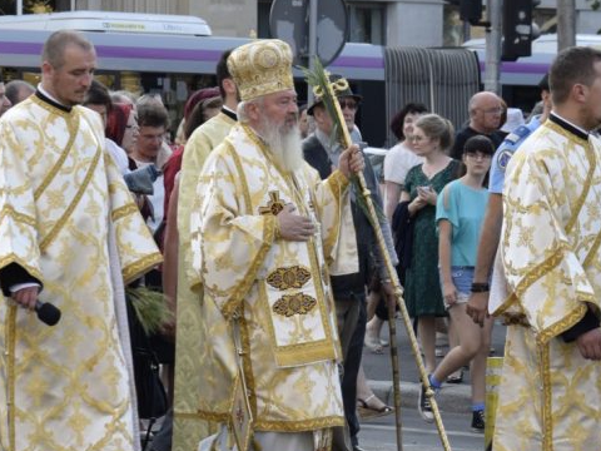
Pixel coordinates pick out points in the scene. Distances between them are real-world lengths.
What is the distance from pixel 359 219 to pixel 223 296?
2.46 m

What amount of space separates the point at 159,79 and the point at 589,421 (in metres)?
19.5

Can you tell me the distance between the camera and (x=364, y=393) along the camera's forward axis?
45.6 feet

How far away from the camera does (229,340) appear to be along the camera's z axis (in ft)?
32.9

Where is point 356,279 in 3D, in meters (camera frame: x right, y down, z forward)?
(0.28, 0.27, 11.59)

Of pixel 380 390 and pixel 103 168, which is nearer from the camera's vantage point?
pixel 103 168

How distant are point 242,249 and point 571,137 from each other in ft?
5.62

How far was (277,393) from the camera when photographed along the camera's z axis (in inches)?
383

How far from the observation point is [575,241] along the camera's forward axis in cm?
857

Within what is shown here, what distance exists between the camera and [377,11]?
36173mm

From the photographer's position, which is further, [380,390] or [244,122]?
[380,390]

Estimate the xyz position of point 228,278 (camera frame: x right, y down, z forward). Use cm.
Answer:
(-31, 23, 978)

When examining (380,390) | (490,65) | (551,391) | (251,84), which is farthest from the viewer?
(490,65)

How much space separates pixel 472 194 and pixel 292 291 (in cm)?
481

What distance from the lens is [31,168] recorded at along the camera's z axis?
9.31 meters

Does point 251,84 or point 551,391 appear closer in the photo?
point 551,391

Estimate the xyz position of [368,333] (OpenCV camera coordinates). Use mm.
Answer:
(541, 860, 18223)

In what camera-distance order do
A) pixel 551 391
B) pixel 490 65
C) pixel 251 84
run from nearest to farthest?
pixel 551 391 < pixel 251 84 < pixel 490 65

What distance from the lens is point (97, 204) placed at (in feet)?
31.0

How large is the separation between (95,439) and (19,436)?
0.31 meters

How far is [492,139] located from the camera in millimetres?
16058

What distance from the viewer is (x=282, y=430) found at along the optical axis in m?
9.70

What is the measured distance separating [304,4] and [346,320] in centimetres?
642
